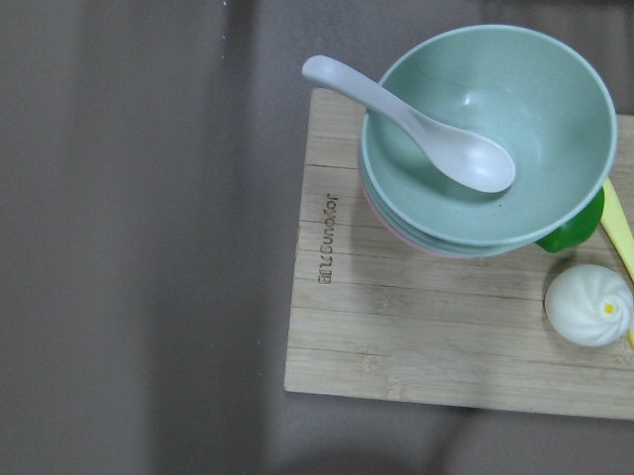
**Question:** Using depth, how far is pixel (158, 88) from pixel (352, 299), in cm? Roughly is fine. Format: JSON
**Answer:** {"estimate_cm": 23}

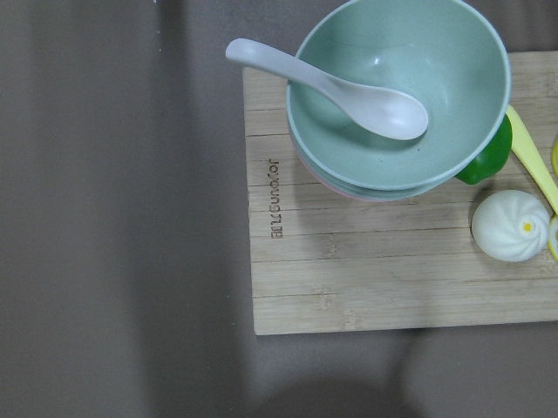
**Question:** Using depth, how far is pixel (391, 339) from pixel (356, 350), in cm? Roughly is fine. Format: JSON
**Answer:** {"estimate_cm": 3}

